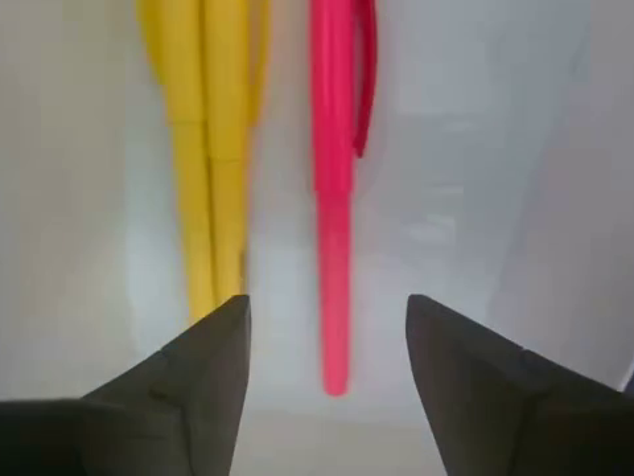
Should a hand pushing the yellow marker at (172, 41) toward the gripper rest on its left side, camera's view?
Yes
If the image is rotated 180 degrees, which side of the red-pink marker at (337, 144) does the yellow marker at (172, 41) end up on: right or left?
Right
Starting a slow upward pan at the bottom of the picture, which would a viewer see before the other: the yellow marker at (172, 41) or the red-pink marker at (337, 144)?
The red-pink marker
